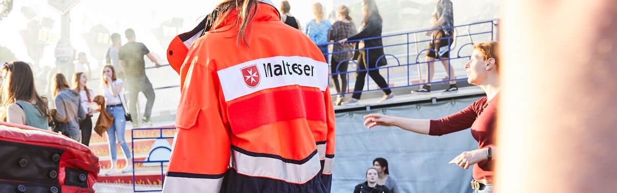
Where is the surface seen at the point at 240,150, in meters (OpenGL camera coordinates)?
(-0.24, -0.19, -2.33)

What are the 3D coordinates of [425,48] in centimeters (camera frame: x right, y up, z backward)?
(209, 88, -1255)

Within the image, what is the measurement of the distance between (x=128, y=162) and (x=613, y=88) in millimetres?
10923

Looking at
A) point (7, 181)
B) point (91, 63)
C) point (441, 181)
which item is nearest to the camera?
point (7, 181)

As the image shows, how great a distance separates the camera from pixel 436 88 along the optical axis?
11533mm

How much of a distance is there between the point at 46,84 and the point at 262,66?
14.3 m

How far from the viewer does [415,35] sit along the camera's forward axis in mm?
12878

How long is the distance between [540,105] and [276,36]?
2.14m

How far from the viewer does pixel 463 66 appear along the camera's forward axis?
462 inches

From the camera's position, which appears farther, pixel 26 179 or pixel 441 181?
pixel 441 181

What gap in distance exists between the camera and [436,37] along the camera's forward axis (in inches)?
438

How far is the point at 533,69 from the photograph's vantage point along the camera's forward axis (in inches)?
15.6

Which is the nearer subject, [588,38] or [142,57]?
[588,38]

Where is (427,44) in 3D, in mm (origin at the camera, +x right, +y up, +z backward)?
(2129, 939, -12489)

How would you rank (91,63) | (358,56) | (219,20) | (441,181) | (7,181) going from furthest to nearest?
(91,63)
(358,56)
(441,181)
(219,20)
(7,181)

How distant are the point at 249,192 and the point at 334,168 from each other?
7.71m

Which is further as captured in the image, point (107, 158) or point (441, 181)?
point (107, 158)

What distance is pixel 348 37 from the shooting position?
11.4m

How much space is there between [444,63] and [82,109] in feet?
18.8

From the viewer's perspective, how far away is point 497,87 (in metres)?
4.26

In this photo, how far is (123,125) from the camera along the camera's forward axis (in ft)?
35.0

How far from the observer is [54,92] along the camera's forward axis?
8.50m

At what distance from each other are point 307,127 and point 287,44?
0.32 meters
